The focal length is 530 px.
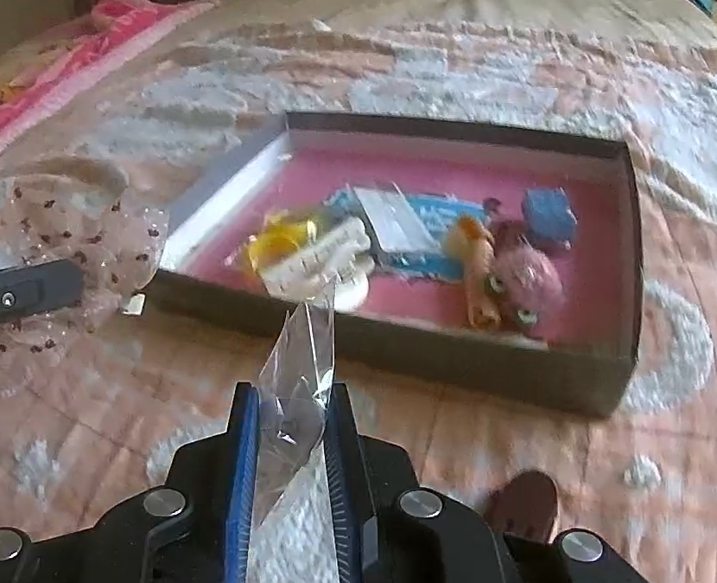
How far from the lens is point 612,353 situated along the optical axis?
0.850 feet

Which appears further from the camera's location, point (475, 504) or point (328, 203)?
point (328, 203)

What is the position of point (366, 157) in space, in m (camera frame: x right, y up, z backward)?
(0.008, 0.114, -0.445)

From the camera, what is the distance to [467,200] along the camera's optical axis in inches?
14.98

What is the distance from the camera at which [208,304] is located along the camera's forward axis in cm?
29.7

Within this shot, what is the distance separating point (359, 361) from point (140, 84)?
628 millimetres

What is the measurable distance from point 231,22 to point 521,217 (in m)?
0.858

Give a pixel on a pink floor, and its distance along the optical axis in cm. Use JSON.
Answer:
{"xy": [592, 257], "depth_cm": 32.0}

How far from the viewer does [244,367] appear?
11.30 inches

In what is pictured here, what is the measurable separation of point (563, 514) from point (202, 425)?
7.18 inches

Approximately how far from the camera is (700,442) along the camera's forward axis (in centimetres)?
21.5

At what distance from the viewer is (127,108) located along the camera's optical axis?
628 mm

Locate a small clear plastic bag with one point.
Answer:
[300, 386]

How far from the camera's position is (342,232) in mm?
324

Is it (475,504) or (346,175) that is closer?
(475,504)

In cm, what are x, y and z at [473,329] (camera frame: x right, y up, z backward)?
(6.3, -2.1, -28.5)

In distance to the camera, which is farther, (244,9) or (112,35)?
(244,9)

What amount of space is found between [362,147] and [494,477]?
1.019 ft

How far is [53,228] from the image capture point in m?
0.206
